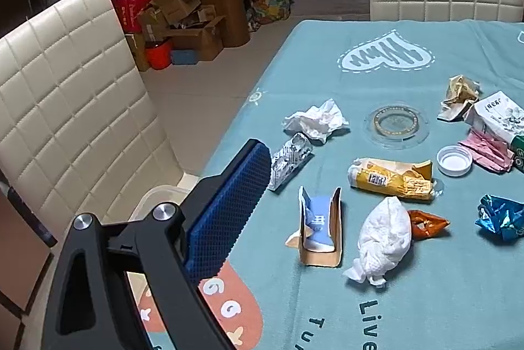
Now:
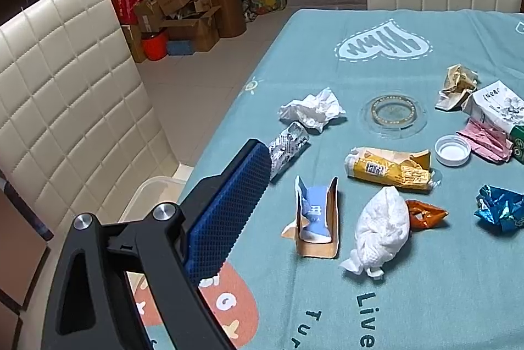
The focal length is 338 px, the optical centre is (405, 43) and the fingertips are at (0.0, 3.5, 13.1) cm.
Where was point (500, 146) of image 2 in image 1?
[501, 156]
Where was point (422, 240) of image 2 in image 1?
[424, 249]
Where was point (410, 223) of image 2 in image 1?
[411, 232]
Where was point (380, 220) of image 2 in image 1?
[382, 230]
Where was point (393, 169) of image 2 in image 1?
[395, 180]
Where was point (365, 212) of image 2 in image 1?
[368, 221]
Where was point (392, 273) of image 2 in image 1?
[394, 281]
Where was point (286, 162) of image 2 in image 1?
[290, 173]
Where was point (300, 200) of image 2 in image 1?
[304, 209]
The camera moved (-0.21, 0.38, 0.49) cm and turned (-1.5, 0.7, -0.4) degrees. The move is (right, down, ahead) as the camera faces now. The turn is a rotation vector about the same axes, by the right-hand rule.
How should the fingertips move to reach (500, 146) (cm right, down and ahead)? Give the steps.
Match in image 1: (501, 156)
Lens distortion: small
Corrected for the turn = (501, 156) rotated by (1.5, -0.7, 0.4) degrees = (495, 147)
Parallax in x = 495 - 500 = -5 px, too small to triangulate
Depth by eye ~ 36.1 cm
Right of the camera ~ 10.8 cm
Down from the camera ~ 11.7 cm
Offset = (right, down, depth) - fingertips = (10.8, 11.7, 36.1) - (0.0, 3.5, 13.1) = (10.8, 8.2, 23.0) cm
Between the fingers? no
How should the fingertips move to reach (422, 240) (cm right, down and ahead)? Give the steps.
Match in image 1: (424, 249)
Lens distortion: too large to triangulate
Depth by eye ~ 27.2 cm
Right of the camera ~ 1.5 cm
Down from the camera ~ 18.0 cm
Offset = (right, down, depth) - fingertips = (1.5, 18.0, 27.2) - (0.0, 3.5, 13.1) = (1.5, 14.5, 14.1) cm
Between the fingers? no
